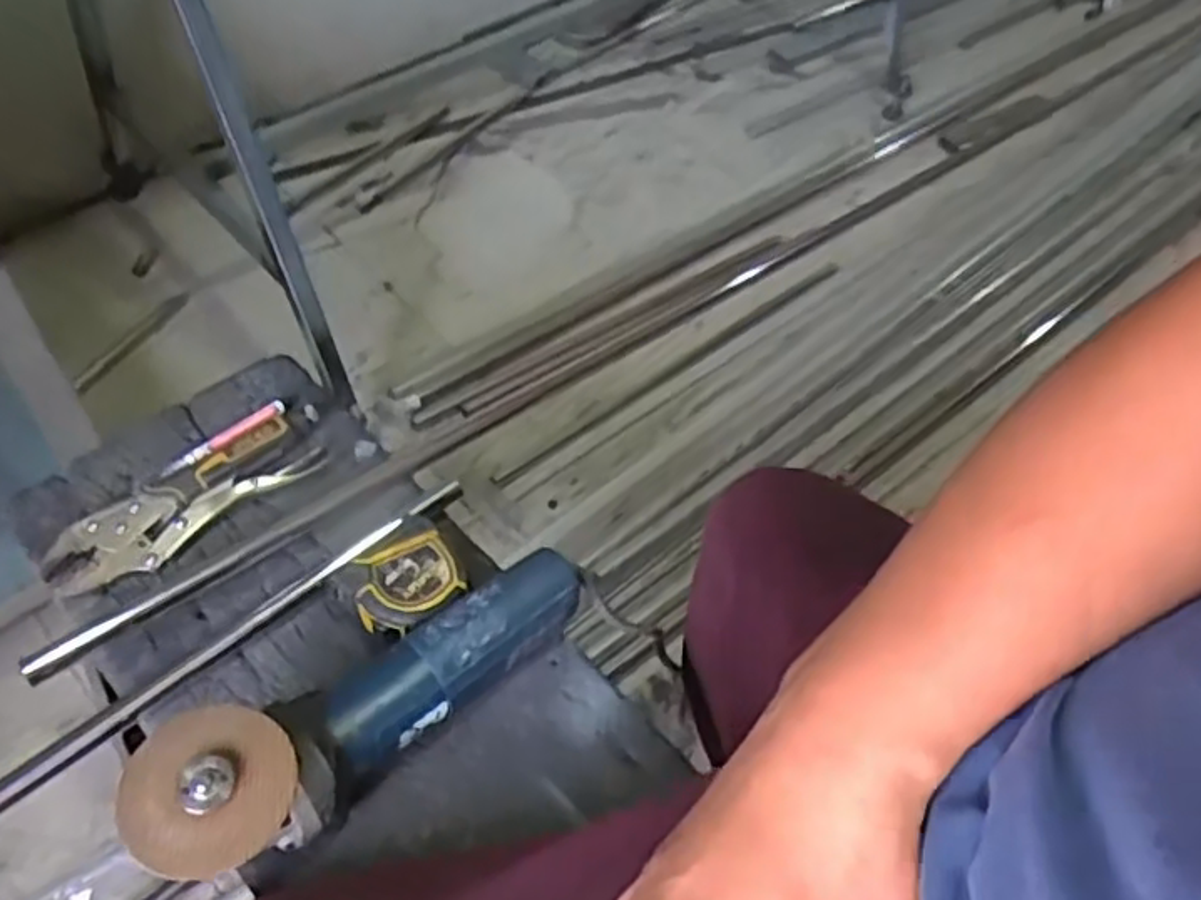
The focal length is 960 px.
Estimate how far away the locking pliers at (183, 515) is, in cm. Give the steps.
Opposite edges: (50, 588), (322, 444)
Actual size across the line of sight: about 23.0 cm
Apparent size = sqrt((322 - 50)^2 + (588 - 444)^2) = 308 px
Distance from the camera = focal length * actual size / apparent size = 960 * 23.0 / 308 = 71.7 cm
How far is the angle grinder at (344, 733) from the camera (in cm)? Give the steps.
Opposite edges: (116, 818), (577, 605)
Actual size across the line of sight: about 31.5 cm
Apparent size = sqrt((577 - 116)^2 + (818 - 605)^2) = 508 px
Distance from the camera = focal length * actual size / apparent size = 960 * 31.5 / 508 = 59.5 cm
